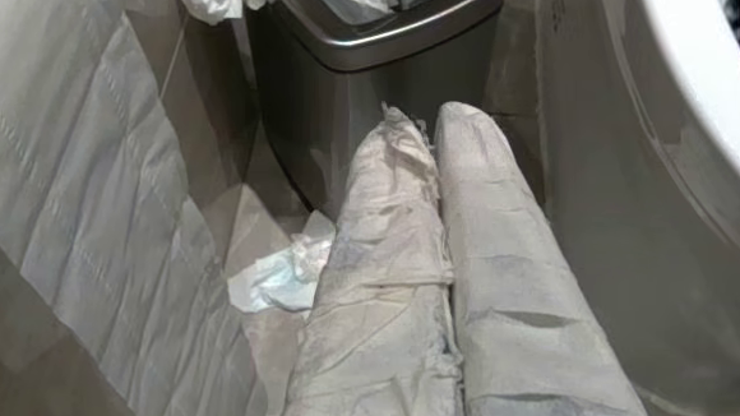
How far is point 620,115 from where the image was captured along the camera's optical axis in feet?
1.825

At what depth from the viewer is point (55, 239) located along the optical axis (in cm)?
26.3

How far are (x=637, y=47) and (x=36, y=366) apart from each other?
1.286 ft

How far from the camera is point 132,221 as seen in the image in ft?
1.064

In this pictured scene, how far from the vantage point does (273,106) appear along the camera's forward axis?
80.3cm

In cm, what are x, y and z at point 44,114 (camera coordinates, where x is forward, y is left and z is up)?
(24.7, 9.8, 2.8)

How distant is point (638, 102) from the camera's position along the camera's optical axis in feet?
1.625

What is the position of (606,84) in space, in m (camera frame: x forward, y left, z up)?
(0.588, -0.166, 0.087)

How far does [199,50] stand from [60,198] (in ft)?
1.571

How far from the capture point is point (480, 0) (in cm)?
66.7

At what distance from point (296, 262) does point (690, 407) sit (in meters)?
0.394

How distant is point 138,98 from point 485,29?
0.445 meters

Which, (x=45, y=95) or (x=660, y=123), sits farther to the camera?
(x=660, y=123)

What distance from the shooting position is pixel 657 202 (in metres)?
0.518

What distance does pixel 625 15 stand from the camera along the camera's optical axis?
508 mm

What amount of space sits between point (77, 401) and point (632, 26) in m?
0.412

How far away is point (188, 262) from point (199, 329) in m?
0.051

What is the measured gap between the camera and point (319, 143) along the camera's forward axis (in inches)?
30.31

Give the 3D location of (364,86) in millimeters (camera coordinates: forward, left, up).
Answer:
(675, 5, 100)
